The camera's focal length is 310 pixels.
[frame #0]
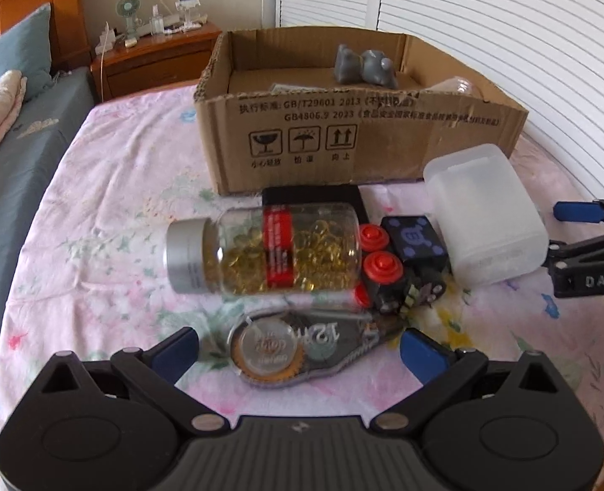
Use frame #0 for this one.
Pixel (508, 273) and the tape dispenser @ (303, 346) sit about 13.1 cm from each other.
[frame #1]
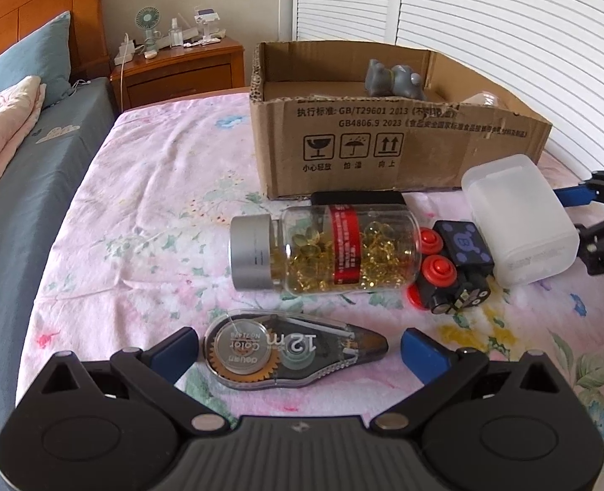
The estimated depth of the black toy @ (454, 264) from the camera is 15.1 cm.
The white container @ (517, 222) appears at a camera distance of 16.0 cm.
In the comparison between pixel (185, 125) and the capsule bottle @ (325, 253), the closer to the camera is the capsule bottle @ (325, 253).
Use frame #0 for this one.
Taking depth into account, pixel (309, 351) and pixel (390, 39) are 41.2 cm apart.
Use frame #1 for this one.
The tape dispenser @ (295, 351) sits 13.8 cm from the camera.
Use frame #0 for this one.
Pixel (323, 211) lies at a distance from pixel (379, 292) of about 4.7 cm.
